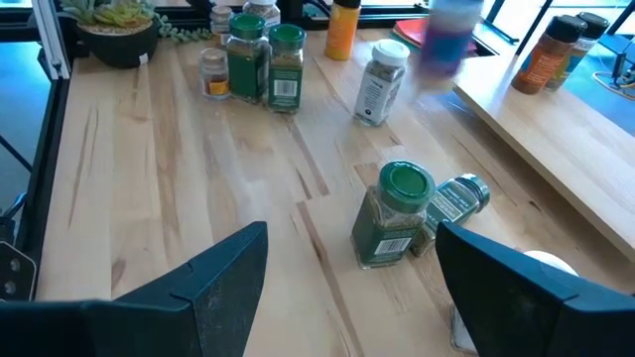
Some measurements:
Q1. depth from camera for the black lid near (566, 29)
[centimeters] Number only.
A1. 43.0

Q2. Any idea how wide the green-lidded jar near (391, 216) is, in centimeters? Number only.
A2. 5.0

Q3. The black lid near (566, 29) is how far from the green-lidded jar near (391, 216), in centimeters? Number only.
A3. 40.2

